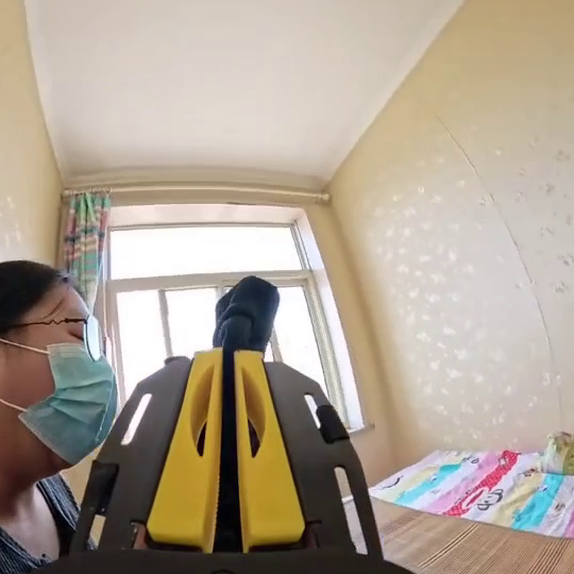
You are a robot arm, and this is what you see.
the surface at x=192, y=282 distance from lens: 2.13m
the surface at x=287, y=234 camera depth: 2.75m
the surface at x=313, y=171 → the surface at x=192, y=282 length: 1.48m
